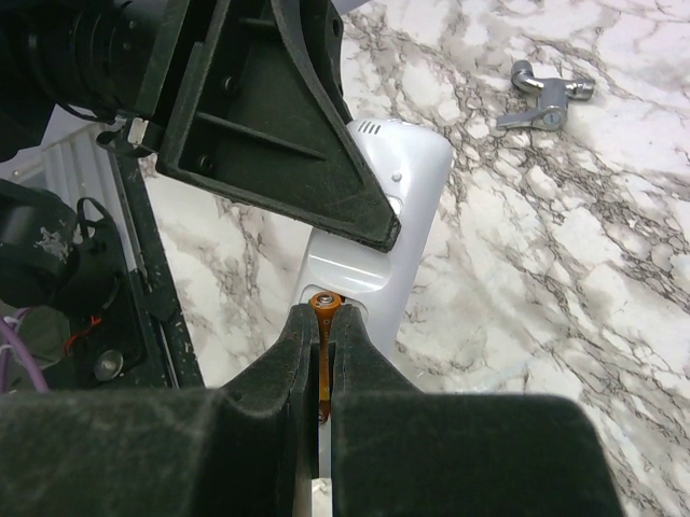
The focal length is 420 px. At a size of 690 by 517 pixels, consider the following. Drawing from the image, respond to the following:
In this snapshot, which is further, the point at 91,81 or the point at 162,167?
the point at 91,81

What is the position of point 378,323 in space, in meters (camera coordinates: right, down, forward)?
(0.011, 0.023, 0.152)

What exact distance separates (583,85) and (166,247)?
1.538 ft

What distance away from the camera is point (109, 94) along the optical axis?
18.3cm

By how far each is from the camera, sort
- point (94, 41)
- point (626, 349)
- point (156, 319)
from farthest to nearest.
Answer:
point (156, 319) → point (626, 349) → point (94, 41)

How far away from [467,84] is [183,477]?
520mm

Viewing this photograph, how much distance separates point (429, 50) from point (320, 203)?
45.5 cm

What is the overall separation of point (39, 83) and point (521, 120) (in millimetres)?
398

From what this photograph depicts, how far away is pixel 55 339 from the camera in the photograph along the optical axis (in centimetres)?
44.1

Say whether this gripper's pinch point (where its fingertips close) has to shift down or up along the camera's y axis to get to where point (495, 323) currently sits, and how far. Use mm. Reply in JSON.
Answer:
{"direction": "down", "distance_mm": 32}

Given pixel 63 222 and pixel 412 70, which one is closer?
pixel 63 222

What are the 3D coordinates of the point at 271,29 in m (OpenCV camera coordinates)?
(-0.028, -0.083, 0.151)

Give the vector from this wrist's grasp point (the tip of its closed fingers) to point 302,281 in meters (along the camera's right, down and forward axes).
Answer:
(-0.011, -0.012, 0.014)

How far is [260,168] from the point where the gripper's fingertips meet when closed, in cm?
6.0

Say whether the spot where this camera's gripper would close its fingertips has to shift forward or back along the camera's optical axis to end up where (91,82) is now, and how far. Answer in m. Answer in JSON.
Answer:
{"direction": "forward", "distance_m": 0.035}

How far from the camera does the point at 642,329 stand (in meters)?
0.322

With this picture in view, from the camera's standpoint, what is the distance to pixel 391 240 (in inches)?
5.66

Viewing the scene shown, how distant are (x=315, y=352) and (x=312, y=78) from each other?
97 millimetres

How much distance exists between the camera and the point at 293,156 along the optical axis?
15.2 centimetres

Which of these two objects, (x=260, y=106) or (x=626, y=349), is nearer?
(x=260, y=106)

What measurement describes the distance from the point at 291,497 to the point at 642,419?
32.6 centimetres

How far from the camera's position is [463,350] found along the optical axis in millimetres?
345

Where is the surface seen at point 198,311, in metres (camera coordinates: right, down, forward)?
(-0.147, 0.051, 0.418)

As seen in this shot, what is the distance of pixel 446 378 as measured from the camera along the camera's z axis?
0.338 meters

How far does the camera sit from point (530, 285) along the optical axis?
35.7 cm

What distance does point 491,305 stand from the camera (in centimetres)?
35.7

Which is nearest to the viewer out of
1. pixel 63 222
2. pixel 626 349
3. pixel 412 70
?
pixel 626 349
